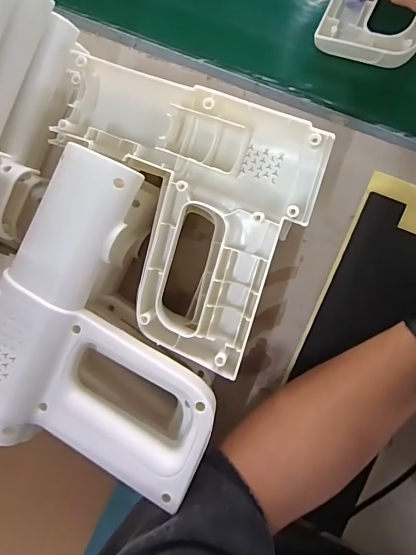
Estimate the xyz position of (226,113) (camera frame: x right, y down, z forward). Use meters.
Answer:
(0.014, -0.121, 0.277)

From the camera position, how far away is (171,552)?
0.260 m

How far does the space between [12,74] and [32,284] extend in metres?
0.152

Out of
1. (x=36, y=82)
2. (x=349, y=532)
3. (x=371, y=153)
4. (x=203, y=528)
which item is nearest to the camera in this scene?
(x=203, y=528)

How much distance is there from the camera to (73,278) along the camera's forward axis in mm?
280

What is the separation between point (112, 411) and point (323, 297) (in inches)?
7.55

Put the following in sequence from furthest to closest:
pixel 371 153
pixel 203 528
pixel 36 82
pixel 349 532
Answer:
pixel 349 532 → pixel 371 153 → pixel 36 82 → pixel 203 528

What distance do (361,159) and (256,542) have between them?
0.297 meters

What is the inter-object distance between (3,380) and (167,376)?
0.109 m

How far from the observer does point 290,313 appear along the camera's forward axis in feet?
1.164

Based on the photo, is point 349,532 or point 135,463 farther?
point 349,532

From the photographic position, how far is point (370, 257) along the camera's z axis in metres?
0.319

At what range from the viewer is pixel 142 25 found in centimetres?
36.8

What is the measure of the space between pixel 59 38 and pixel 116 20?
0.348ft

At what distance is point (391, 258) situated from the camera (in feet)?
1.048

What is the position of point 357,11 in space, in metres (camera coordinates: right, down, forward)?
(0.131, -0.233, 0.318)

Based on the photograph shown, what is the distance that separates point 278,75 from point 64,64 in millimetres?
186

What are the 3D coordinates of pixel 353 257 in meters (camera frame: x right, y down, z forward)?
(0.123, -0.018, 0.330)

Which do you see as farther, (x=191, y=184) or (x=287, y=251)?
(x=287, y=251)

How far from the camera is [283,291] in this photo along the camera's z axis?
1.157ft

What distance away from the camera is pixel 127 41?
0.359 metres

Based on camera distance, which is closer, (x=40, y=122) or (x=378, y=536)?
(x=40, y=122)

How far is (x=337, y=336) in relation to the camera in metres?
0.325
